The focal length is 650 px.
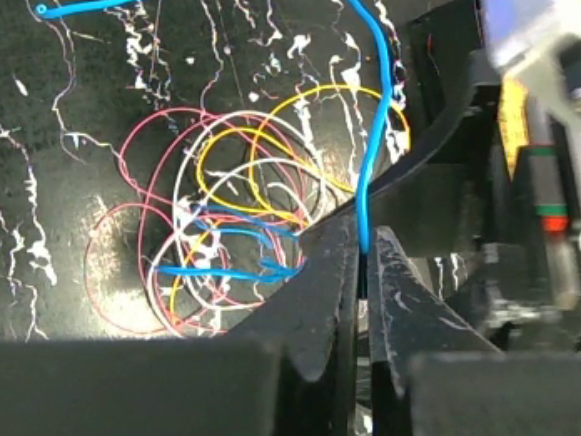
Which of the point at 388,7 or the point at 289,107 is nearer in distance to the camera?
the point at 289,107

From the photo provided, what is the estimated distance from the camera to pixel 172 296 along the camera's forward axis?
431mm

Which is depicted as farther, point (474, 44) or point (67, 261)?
point (474, 44)

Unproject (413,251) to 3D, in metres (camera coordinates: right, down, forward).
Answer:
(0.054, 0.015, 0.284)

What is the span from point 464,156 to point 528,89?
87mm

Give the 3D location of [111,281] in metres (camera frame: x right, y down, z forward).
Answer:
(-0.107, 0.037, 0.418)

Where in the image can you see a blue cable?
[378,124]

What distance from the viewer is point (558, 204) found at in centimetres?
18.1

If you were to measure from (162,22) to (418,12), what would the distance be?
206 millimetres

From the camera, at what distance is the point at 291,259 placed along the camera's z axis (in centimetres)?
46.5

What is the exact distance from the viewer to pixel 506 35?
0.15 meters

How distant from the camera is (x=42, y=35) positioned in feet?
1.31

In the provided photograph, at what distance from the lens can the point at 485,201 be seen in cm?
24.8

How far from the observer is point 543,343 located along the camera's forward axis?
17.4cm

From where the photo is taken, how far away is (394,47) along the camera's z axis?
0.50 m

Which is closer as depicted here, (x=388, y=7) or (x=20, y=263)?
(x=20, y=263)

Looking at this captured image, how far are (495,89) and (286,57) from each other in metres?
0.27

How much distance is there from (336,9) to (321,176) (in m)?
0.13
